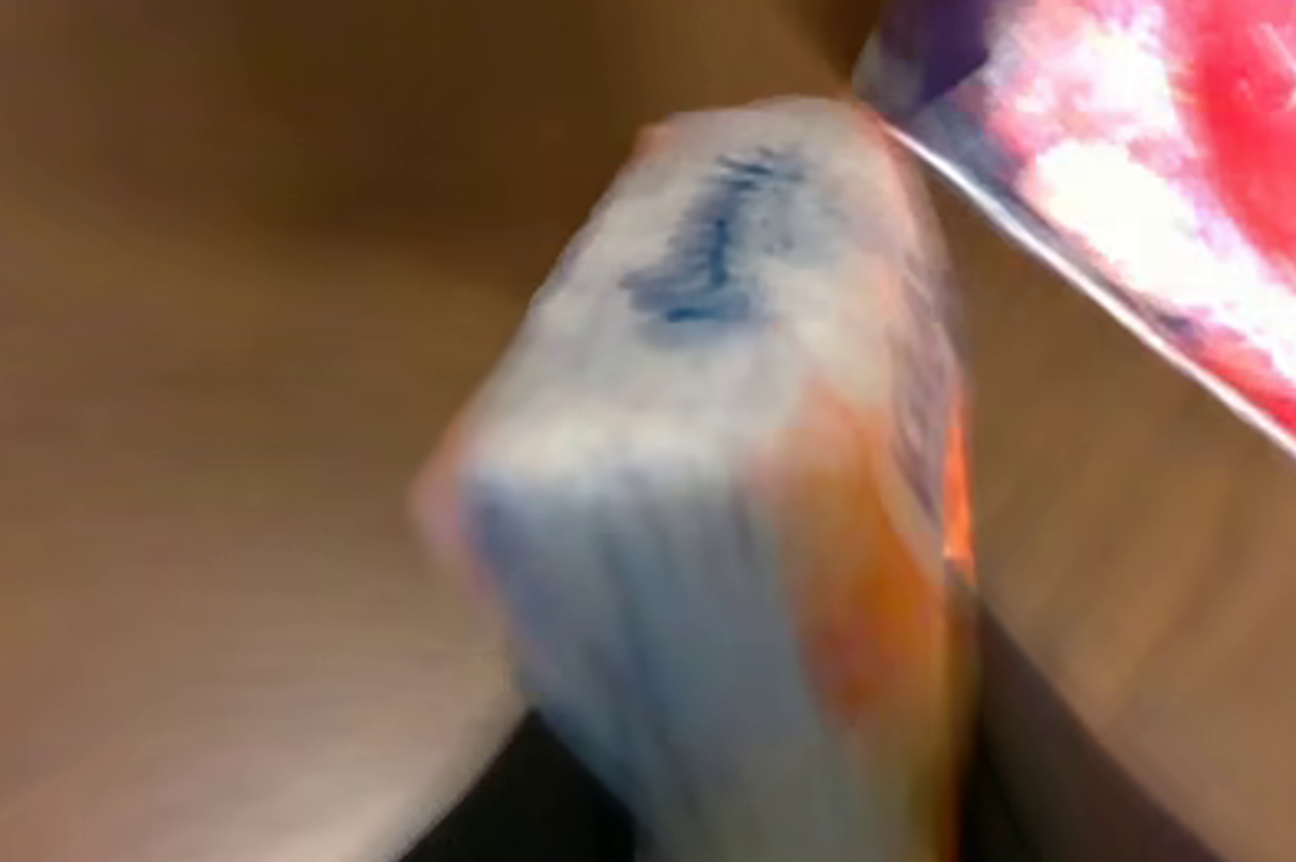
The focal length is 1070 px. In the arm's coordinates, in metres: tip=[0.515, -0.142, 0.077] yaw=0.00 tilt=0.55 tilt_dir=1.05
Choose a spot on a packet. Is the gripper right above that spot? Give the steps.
Packet: pixel (666, 564)
Spot straight below the gripper: (619, 513)
Offset right in the picture ≈ -0.015 m (as if seen from straight overhead; perspective puts the point's pixel right of the landing spot)
Offset up in the picture ≈ 0.017 m (as if seen from straight overhead; perspective puts the point's pixel below the landing spot)
Picture right, in the arm's axes = (cos(yaw), sin(yaw)) = (cos(0.00), sin(0.00)) = (1.000, 0.000)
Picture up, in the arm's axes = (-sin(yaw), cos(yaw)) = (0.000, 1.000)
Move = offset right · picture right + offset up · picture up = -0.015 · (1.000, 0.000) + 0.017 · (0.000, 1.000) = (-0.015, 0.017) m
New position = tip + move = (0.515, -0.142) + (-0.015, 0.017) = (0.500, -0.125) m
Distance to move = √((-0.015)² + 0.017²) = 0.023 m
Lined up (within 0.02 m)? 0.023 ≥ 0.02, so no
